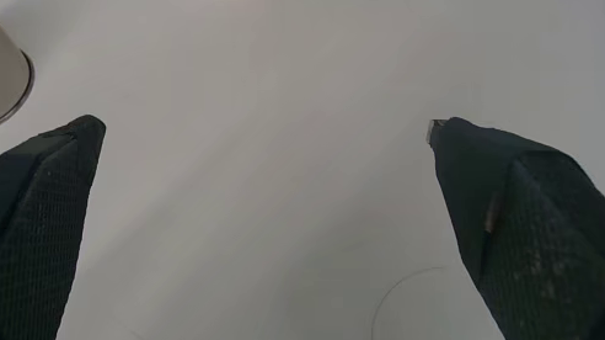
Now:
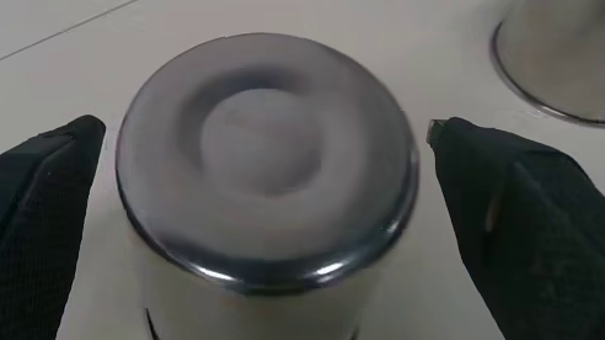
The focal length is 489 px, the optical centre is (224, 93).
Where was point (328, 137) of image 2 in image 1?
out of view
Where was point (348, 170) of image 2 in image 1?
out of view
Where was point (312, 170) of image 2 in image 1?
out of view
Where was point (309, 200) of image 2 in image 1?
out of view
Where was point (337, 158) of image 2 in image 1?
out of view
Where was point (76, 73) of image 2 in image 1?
out of view
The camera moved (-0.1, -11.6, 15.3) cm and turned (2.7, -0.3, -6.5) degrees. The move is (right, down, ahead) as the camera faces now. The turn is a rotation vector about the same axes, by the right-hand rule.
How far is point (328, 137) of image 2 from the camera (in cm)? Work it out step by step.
Same point in image 1: out of view, so can't triangulate
Estimated depth ≈ 7.7 cm
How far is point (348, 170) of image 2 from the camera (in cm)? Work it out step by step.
Same point in image 1: out of view, so can't triangulate
Estimated depth ≈ 7.3 cm
